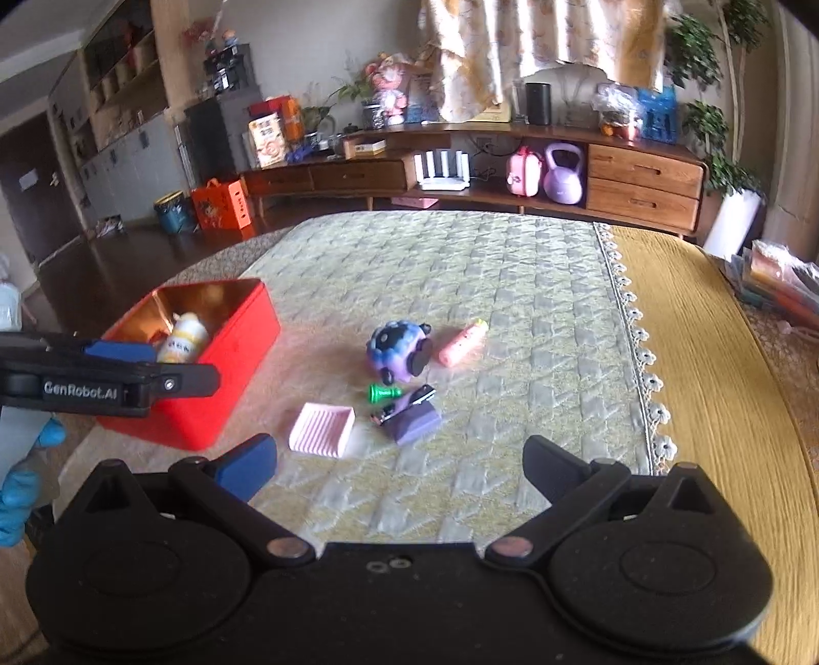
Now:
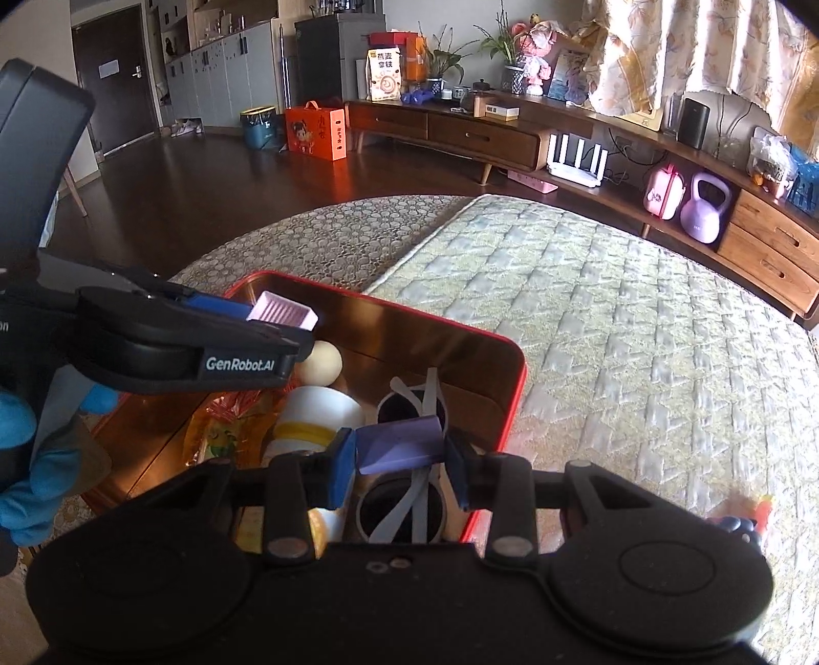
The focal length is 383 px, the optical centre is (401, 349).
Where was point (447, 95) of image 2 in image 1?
[323, 145]
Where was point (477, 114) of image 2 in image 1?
[349, 156]
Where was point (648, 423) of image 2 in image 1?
[377, 307]
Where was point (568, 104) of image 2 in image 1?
[425, 123]
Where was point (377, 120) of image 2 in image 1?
[270, 183]
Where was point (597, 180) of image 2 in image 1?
[465, 182]
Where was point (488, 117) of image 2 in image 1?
[358, 156]
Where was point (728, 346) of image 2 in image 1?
[474, 252]
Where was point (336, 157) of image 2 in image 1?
[242, 225]
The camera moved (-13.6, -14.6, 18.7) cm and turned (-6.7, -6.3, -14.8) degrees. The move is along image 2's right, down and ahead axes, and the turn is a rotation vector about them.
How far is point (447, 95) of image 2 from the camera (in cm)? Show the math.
In image 1: (323, 145)
Lens distortion: too large to triangulate
Estimated depth ≈ 165.3 cm
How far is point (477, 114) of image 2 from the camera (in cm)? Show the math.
In image 1: (349, 156)
Lens distortion: too large to triangulate
Estimated depth ≈ 144.7 cm
